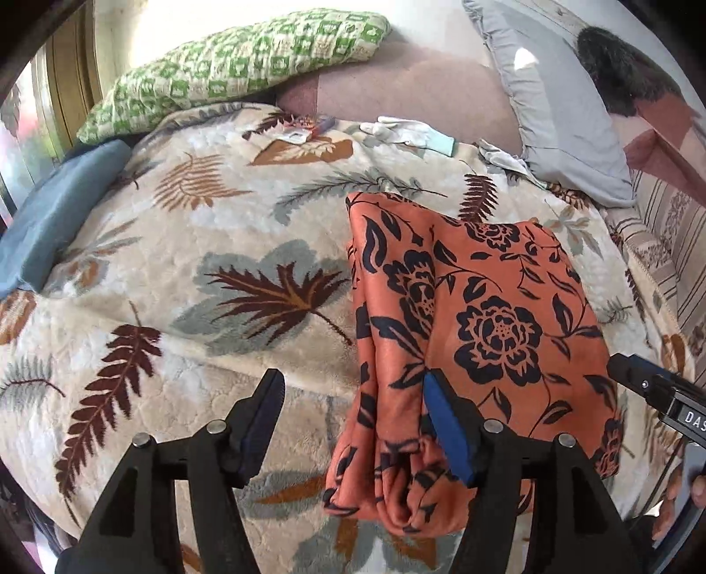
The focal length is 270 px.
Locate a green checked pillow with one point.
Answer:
[230,66]

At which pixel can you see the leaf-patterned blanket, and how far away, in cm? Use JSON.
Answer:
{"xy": [212, 274], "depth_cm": 22.7}

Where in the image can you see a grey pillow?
[561,111]

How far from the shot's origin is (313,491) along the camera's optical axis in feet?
0.46

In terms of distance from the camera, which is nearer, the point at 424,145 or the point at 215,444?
the point at 215,444

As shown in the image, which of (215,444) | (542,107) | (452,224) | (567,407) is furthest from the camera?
(542,107)

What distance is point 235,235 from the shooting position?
258 mm

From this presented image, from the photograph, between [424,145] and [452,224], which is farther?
[424,145]

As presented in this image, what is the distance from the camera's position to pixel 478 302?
0.588 ft

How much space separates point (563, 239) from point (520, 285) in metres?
0.27

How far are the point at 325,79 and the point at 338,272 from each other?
0.45 metres

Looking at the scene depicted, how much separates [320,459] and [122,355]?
18.2 centimetres

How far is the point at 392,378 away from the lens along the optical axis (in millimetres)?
131

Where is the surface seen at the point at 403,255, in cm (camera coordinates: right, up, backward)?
(3.3, 3.1, -17.0)

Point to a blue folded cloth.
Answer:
(53, 221)

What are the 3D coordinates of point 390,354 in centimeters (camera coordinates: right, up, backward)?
(2.0, -2.6, -13.6)

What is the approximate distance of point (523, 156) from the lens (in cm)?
41.6

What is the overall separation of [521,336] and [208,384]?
8.99 inches

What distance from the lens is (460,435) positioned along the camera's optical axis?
7.2 centimetres

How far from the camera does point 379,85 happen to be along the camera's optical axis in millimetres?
406

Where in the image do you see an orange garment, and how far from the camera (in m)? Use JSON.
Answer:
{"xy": [477, 336], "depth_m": 0.165}

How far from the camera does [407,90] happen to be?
40.9 cm
